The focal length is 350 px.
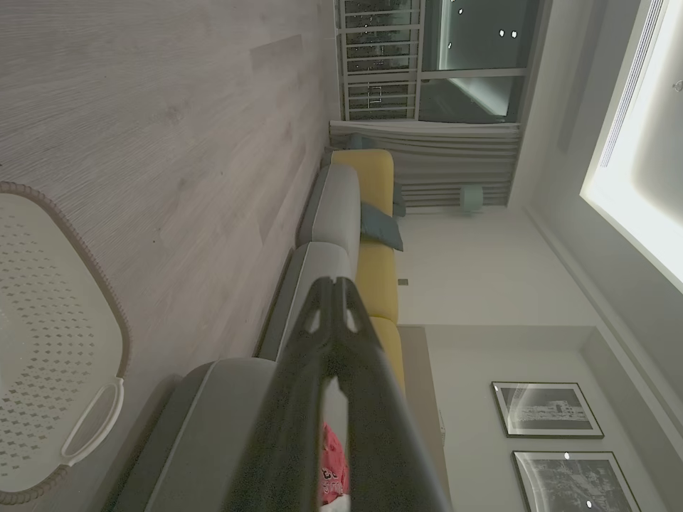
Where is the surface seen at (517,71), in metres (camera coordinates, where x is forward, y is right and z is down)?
(4.105, 2.151, -2.266)

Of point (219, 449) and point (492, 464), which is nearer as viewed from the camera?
point (219, 449)

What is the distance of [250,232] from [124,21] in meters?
0.84

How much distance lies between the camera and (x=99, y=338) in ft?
1.57

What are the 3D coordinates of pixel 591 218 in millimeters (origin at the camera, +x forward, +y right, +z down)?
(3457, 2540, -382)

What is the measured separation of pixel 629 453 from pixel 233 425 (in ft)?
9.74

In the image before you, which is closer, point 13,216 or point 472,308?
point 13,216

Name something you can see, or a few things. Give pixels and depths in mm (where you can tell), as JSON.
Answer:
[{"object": "clothing", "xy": [334, 469]}, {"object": "basket", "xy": [32, 299], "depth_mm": 441}]

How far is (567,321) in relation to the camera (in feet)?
9.61

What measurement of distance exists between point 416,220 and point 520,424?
8.091 ft

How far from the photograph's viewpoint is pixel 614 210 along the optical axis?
3228mm

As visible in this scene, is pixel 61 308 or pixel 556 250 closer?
pixel 61 308

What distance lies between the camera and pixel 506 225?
4209 millimetres

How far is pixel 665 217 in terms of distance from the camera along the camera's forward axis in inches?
111.74

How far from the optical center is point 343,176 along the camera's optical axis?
9.469 feet

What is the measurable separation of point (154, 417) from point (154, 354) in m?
0.14

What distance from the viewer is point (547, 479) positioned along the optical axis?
2.26m

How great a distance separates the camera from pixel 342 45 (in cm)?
380.4
